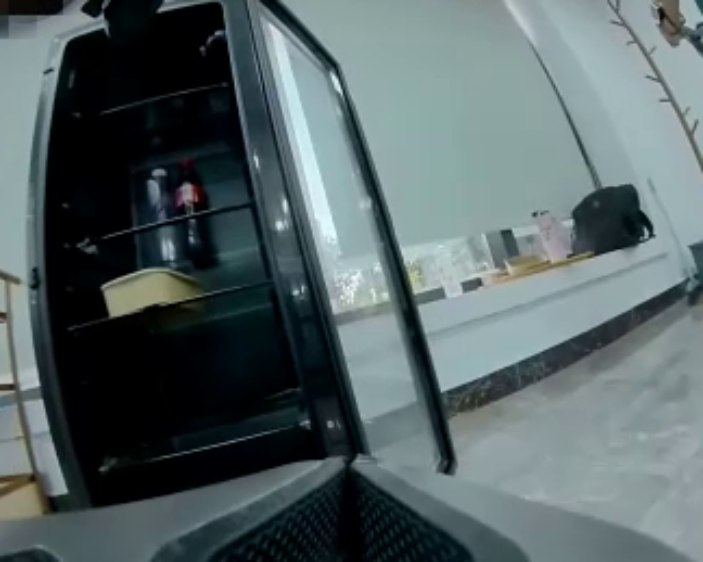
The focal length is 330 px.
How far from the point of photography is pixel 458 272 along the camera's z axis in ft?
4.499

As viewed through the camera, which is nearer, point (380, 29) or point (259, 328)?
point (259, 328)

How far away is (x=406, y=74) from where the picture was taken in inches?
57.85

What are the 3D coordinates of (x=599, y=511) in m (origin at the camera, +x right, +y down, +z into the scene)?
(0.379, 0.347, 0.360)

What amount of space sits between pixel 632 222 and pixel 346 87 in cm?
148.4

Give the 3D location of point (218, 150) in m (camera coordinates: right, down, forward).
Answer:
(-0.326, -0.321, 0.743)

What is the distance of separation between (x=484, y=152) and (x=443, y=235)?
1.770 feet

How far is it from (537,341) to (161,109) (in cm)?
130.9

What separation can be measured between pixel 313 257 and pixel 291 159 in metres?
0.129

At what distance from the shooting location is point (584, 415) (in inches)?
27.04

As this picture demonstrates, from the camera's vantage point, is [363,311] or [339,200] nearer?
[363,311]

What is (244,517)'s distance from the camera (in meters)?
0.069

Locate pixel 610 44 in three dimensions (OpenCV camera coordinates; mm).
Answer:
(1985, -1837, 1808)

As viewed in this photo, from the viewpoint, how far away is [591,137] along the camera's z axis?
1703mm

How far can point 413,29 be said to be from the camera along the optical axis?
1.562m

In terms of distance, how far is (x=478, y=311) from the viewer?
3.445 ft

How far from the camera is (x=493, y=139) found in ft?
5.008

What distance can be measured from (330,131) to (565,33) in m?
2.183

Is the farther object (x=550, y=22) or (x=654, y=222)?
(x=550, y=22)

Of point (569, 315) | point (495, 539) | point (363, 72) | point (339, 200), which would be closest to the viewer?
point (495, 539)

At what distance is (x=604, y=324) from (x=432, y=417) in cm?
107.5

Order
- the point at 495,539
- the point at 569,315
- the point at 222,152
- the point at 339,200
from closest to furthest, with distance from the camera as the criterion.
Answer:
the point at 495,539 → the point at 339,200 → the point at 222,152 → the point at 569,315

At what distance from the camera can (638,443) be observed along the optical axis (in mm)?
475
